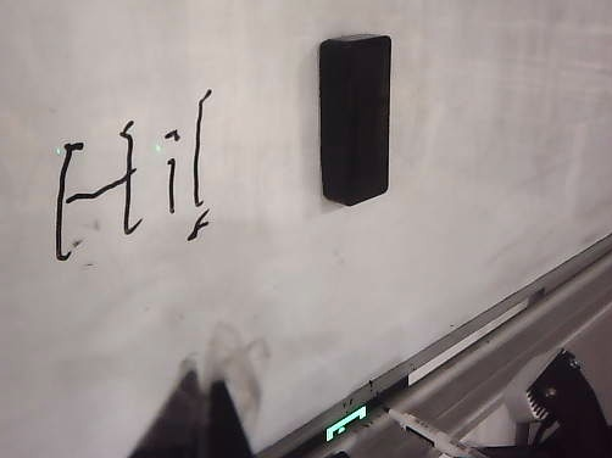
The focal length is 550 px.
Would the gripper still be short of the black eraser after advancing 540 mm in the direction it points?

no

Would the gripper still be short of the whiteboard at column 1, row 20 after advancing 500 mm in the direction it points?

no

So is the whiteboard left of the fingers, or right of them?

left

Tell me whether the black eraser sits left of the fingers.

no

